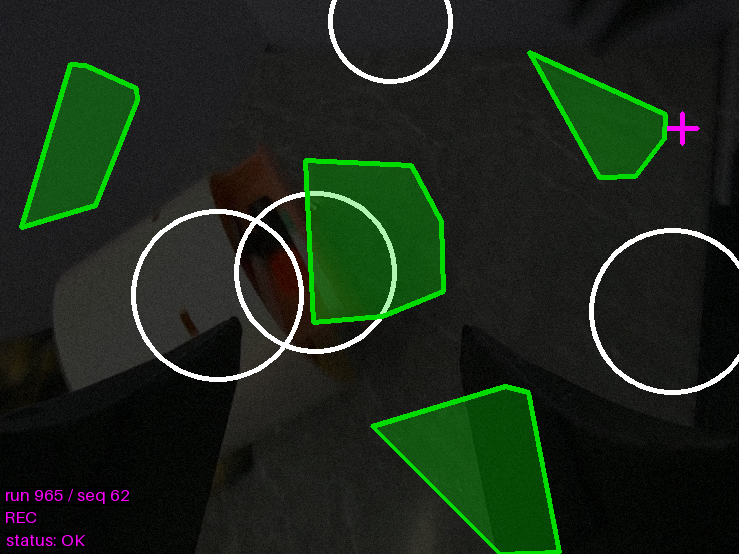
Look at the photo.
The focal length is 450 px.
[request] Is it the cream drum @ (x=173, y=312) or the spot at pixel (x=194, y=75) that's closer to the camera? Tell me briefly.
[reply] Going with the cream drum @ (x=173, y=312).
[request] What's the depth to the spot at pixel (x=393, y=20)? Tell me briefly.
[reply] The spot at pixel (x=393, y=20) sits about 70.6 centimeters away.
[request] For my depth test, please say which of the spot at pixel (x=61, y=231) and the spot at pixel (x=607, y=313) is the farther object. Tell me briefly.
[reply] It's the spot at pixel (x=61, y=231).
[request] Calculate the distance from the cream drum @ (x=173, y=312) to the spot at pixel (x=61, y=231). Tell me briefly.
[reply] Straight line: 33.7 centimeters.
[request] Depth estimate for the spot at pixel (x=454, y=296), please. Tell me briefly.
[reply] It's about 53.8 centimeters away.
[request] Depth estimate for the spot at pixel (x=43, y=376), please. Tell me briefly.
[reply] The depth is 53.6 centimeters.
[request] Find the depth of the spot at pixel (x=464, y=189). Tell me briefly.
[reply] It's roughly 59.0 centimeters from the lens.
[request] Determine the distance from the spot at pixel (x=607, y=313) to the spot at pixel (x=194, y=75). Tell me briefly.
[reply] Estimated: 67.2 centimeters.
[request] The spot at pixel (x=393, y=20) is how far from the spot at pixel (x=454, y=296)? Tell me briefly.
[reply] approx 46.4 centimeters
